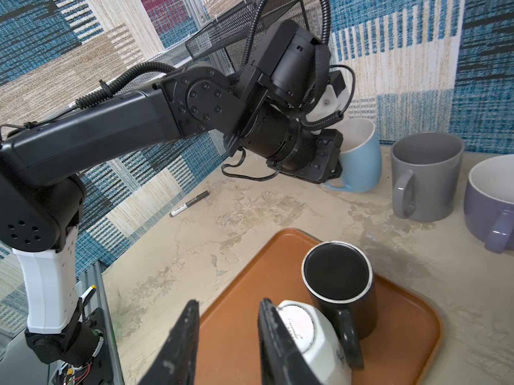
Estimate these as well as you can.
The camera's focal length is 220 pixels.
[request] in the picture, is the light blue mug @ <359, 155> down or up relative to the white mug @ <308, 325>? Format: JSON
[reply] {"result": "up"}
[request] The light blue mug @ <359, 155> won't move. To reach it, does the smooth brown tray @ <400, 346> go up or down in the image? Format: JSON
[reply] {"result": "up"}
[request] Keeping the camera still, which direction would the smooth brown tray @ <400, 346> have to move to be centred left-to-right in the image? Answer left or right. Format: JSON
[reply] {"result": "left"}
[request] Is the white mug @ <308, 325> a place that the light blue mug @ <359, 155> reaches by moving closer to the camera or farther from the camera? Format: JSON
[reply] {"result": "closer"}
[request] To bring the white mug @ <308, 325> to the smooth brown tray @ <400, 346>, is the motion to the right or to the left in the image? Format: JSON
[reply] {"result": "right"}
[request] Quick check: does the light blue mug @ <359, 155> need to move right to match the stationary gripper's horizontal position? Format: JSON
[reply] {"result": false}
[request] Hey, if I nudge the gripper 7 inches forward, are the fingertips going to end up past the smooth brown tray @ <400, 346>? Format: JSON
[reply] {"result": true}
